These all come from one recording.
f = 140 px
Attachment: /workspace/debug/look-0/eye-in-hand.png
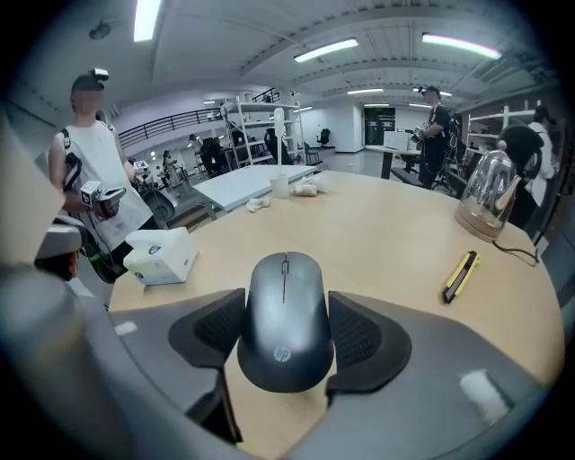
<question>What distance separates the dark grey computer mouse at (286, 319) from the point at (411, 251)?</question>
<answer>258 mm</answer>
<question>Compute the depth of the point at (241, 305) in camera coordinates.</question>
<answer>85 mm</answer>
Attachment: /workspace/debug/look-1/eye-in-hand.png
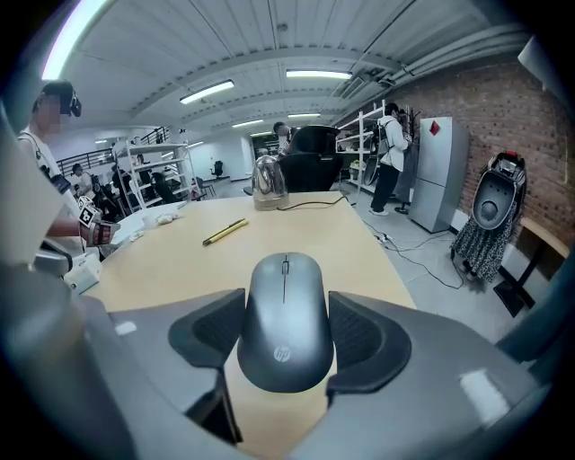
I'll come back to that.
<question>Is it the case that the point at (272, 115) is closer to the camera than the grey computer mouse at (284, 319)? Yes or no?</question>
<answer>no</answer>
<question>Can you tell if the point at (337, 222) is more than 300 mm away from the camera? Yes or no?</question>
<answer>yes</answer>
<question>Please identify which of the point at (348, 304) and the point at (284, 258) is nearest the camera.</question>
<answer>the point at (348, 304)</answer>
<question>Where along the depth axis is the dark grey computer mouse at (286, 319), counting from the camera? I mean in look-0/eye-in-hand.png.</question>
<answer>76 mm</answer>
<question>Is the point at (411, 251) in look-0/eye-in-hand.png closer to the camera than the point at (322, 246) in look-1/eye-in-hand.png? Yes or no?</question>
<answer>yes</answer>
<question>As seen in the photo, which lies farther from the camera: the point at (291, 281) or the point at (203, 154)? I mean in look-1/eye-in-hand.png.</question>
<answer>the point at (203, 154)</answer>
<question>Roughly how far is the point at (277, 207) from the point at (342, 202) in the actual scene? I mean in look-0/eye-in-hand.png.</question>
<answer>196 mm</answer>
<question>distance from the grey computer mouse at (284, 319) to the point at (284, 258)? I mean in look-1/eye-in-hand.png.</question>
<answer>48 mm</answer>
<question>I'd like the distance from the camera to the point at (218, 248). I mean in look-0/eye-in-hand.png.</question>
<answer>292 mm</answer>
